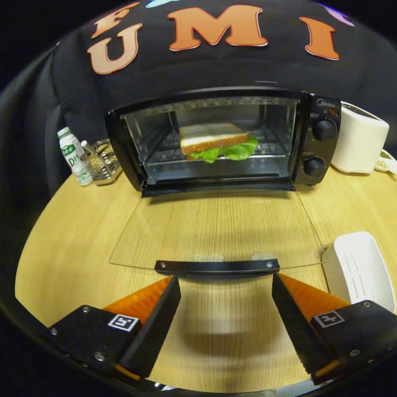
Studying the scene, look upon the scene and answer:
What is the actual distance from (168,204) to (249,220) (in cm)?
13.9

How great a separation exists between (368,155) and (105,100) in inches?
37.88

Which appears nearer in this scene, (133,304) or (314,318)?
(314,318)

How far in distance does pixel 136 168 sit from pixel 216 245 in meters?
0.18

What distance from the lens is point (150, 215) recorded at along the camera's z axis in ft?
0.98

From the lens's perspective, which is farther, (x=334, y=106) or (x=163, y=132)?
(x=163, y=132)

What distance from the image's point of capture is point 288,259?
7.59 inches

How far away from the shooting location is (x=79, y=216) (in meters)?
0.34

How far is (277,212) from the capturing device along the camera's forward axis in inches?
10.05

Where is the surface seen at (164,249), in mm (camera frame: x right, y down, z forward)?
(-50, 80, 242)

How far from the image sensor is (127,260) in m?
0.24

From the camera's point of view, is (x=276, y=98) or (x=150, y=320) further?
(x=276, y=98)

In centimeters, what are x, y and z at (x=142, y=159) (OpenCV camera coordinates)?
(-9.3, -7.3, 28.2)

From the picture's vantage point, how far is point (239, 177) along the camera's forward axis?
0.923 feet

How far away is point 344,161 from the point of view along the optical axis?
0.28m

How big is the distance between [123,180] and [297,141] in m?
0.37

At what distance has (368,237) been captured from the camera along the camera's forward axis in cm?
13.8
